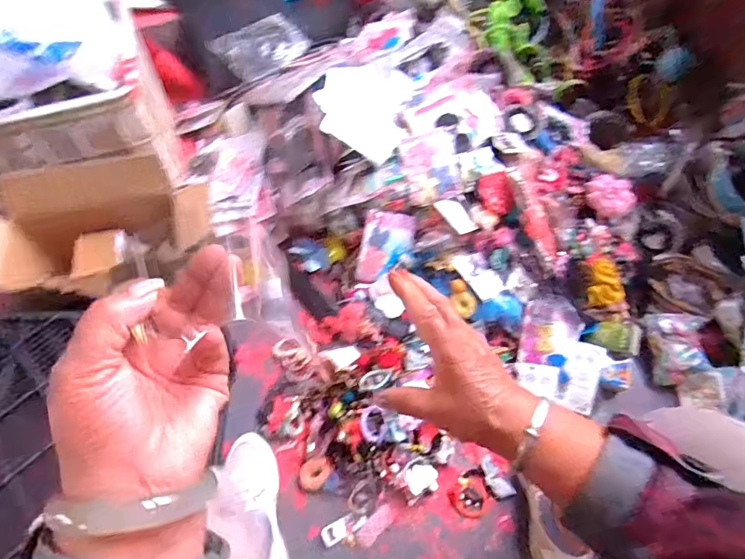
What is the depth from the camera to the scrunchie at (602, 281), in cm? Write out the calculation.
Edges: (600, 254), (600, 309)
Actual span parallel to the image plane ≈ 10.4 cm
Span in pixels = 309 - 254 = 55 px
Focal length ≈ 460 px
Depth = focal length · actual span / span in pixels = 460 · 10.4 / 55 = 87.0 cm
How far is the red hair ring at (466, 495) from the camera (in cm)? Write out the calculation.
Edges: (455, 484), (480, 516)
Actual span parallel to the image plane ≈ 6.7 cm
Span in pixels = √((480 - 455)² + (516 - 484)²) = 41 px
Depth = focal length · actual span / span in pixels = 460 · 6.7 / 41 = 75.2 cm
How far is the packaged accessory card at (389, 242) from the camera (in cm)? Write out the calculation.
Edges: (386, 211), (370, 283)
Actual span parallel to the image plane ≈ 15.0 cm
Span in pixels = √((386 - 370)² + (283 - 211)²) = 74 px
Depth = focal length · actual span / span in pixels = 460 · 15.0 / 74 = 93.2 cm
